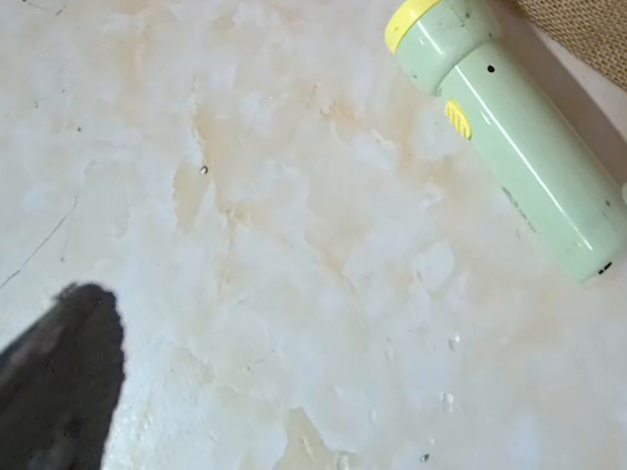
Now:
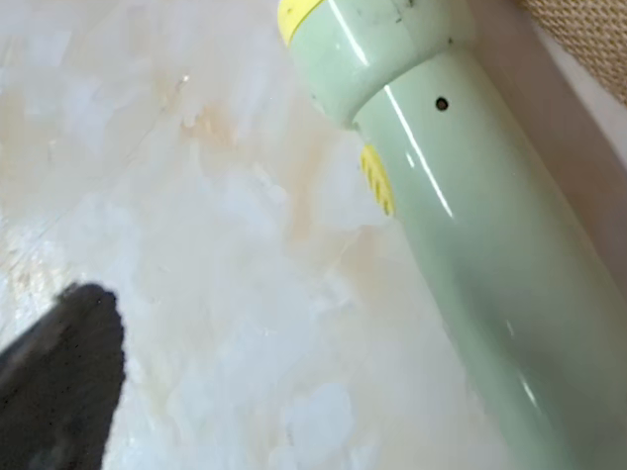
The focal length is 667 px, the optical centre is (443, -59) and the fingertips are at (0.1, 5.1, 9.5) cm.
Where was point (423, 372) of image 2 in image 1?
[492, 228]
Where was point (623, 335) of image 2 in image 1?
[602, 179]
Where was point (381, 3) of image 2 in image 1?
[451, 17]
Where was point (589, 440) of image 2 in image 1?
[588, 224]
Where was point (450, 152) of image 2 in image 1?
[499, 98]
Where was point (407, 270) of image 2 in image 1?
[477, 172]
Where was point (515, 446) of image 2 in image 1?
[551, 241]
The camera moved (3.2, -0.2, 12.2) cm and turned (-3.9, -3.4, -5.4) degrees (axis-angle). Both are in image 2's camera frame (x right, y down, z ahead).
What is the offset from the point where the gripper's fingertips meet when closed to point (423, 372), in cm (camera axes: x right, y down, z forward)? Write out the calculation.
Same point in image 1: (492, 228)
Lens distortion: small
Without the rotation = (492, 228) rotated by (3.9, 3.4, 5.4) degrees = (506, 182)
Shift in y = 182 - 372 = -190 px
Pixels from centre = 182 - (-59) = 241 px
Depth = (focal length * move down - pixels from centre * move ahead) / shift = (667 * (-0.2) - 241 * 12.2) / (-190) = (-133.4 - 2940.2) / (-190) = -3073.6 / (-190) = 16.2 cm
Right of the camera ~ -0.5 cm
Down from the camera ~ 9.8 cm
From the fingertips = (right, down, depth) - fingertips = (-0.5, 9.8, 16.2) - (0.1, 5.1, 9.5) = (-0.6, 4.7, 6.7) cm
Between the fingers? no
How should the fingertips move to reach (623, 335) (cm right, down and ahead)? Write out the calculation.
Same point in image 1: (602, 179)
Lens distortion: small
Without the rotation = (602, 179) rotated by (3.9, 3.4, 5.4) degrees = (619, 148)
Shift in y = 148 - 335 = -187 px
Pixels from centre = 148 - (-59) = 207 px
Depth = (focal length * move down - pixels from centre * move ahead) / shift = (667 * (-0.2) - 207 * 12.2) / (-187) = (-133.4 - 2525.4) / (-187) = -2658.8 / (-187) = 14.2 cm
Right of the camera ~ 3.9 cm
Down from the camera ~ 7.9 cm
From the fingertips = (right, down, depth) - fingertips = (3.9, 7.9, 14.2) - (0.1, 5.1, 9.5) = (3.8, 2.8, 4.7) cm
Between the fingers? no
